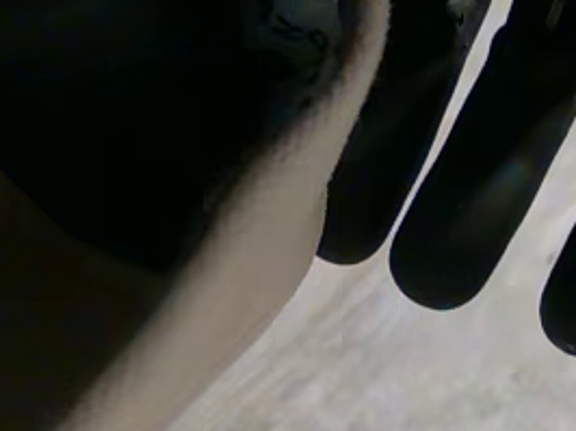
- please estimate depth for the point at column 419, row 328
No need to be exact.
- About 0.81 metres.
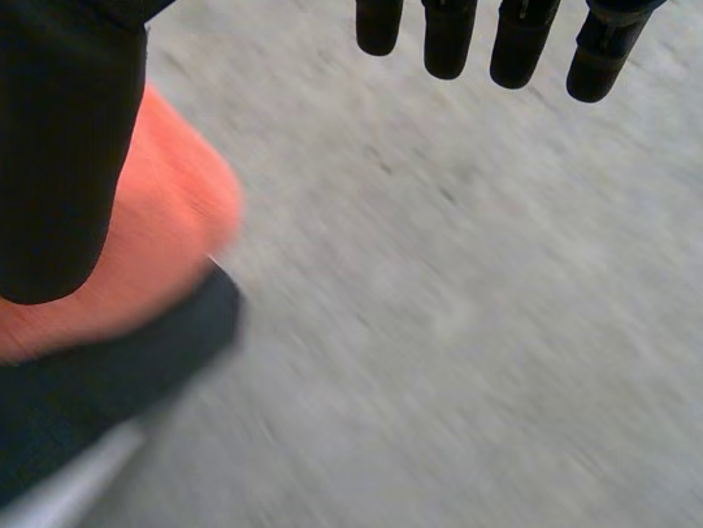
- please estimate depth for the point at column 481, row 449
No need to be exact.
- About 0.61 metres.
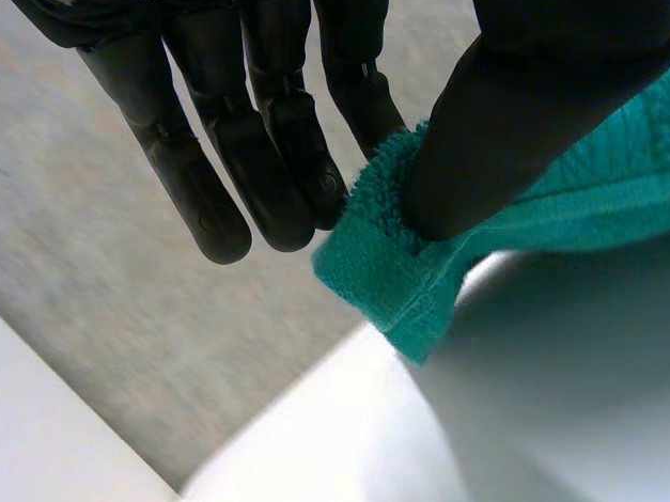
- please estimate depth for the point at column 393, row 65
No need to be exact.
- About 0.62 metres.
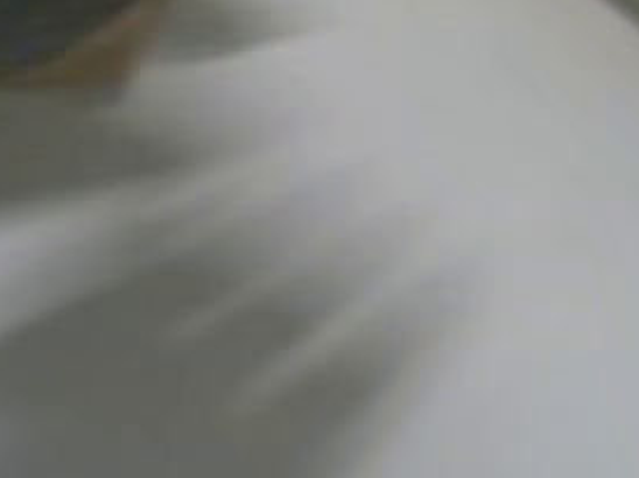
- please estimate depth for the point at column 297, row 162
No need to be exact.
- About 0.31 metres.
